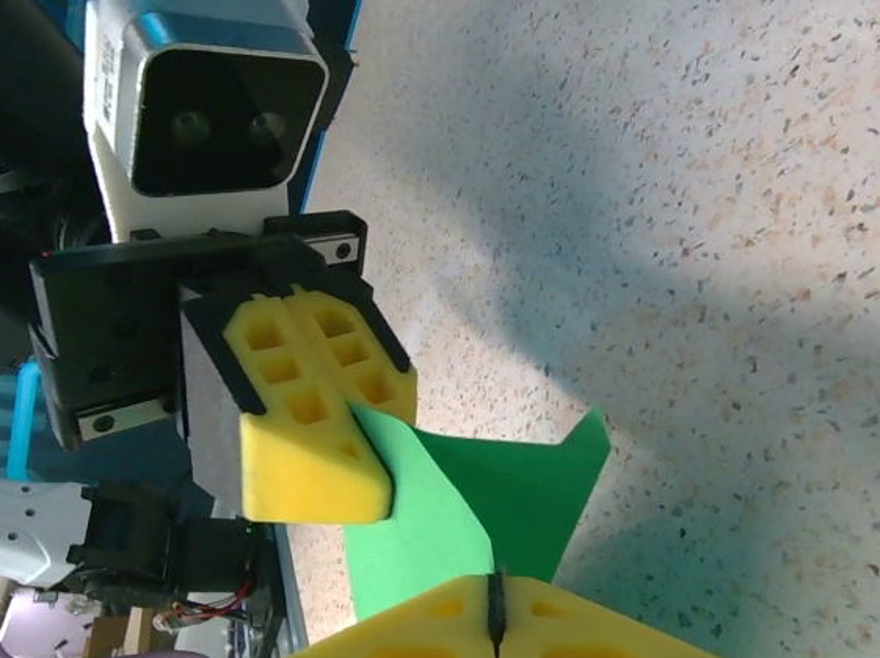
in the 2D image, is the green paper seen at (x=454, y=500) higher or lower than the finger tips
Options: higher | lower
higher

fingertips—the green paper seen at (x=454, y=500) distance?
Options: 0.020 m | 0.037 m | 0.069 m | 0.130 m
0.037 m

